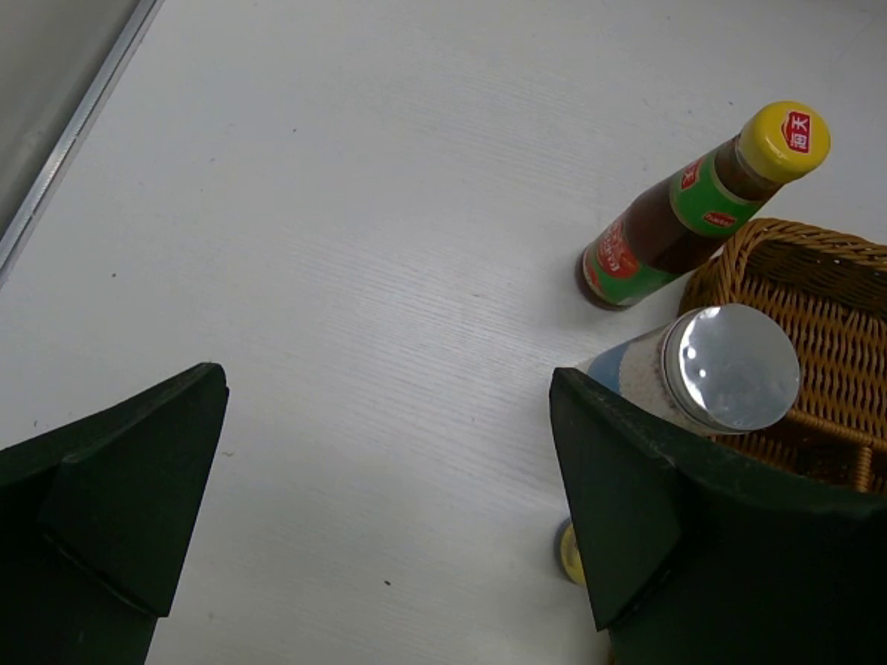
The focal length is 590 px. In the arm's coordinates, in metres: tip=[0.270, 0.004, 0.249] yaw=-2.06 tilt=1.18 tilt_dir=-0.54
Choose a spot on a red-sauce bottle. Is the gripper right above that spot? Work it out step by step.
Red-sauce bottle: pixel (685, 211)
Spot straight below the gripper: (359, 445)
Error right in the picture ≈ 0.157 m
Error up in the picture ≈ 0.106 m
Picture right, in the arm's axes = (cos(yaw), sin(yaw)) = (cos(-2.06), sin(-2.06)) = (-0.470, -0.883)
Picture up, in the arm's axes = (-sin(yaw), cos(yaw)) = (0.883, -0.470)
Move = error right × picture right + error up × picture up = 0.157 × (-0.470, -0.883) + 0.106 × (0.883, -0.470) = (0.020, -0.188) m
New position = tip + move = (0.270, 0.004) + (0.020, -0.188) = (0.290, -0.184) m
Length of the move = √(0.020² + (-0.188)²) = 0.189 m
Lined up (within 0.02 m)? 0.189 ≥ 0.02, so no
